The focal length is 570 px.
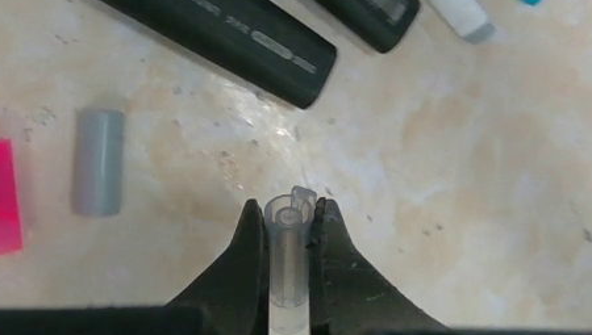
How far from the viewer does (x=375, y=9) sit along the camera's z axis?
0.18 metres

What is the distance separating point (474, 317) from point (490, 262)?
0.02 metres

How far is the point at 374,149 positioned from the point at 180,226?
0.07 metres

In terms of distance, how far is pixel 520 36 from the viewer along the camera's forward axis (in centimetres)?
22.3

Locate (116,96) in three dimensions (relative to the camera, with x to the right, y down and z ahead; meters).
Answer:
(-0.054, -0.022, 0.171)

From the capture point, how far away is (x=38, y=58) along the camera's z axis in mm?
162

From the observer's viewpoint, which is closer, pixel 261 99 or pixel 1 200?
pixel 1 200

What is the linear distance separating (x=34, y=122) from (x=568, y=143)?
20.2 centimetres

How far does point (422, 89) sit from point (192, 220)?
3.75 inches

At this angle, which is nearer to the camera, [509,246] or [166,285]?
[166,285]

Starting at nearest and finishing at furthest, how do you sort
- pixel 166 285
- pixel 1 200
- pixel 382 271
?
pixel 1 200 → pixel 166 285 → pixel 382 271

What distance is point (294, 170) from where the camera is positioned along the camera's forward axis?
0.19 meters

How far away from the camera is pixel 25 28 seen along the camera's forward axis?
0.16 meters

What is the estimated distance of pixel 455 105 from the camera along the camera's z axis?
0.21 metres

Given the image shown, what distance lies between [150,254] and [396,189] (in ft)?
0.29

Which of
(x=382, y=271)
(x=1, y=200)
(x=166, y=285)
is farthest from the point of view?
(x=382, y=271)

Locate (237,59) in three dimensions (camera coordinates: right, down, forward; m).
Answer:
(-0.018, -0.033, 0.171)

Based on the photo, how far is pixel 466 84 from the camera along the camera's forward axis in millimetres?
215

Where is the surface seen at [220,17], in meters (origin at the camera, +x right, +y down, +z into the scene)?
(-0.022, -0.044, 0.166)

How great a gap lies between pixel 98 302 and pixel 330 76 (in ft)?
0.34

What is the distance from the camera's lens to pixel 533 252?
9.11 inches

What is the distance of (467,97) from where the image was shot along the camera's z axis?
0.707 ft

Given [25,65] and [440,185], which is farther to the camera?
[440,185]
